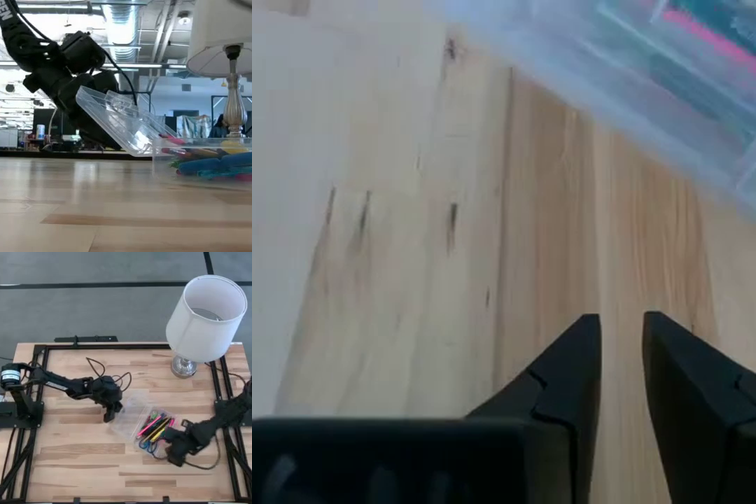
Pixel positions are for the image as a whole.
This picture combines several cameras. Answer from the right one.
nearer of pixel (568, 93) and pixel (413, 210): Pixel (413, 210)
pixel (543, 258) z distance from camera: 15 cm
pixel (500, 414) camera distance: 6 cm
camera depth of pixel (491, 269): 15 cm
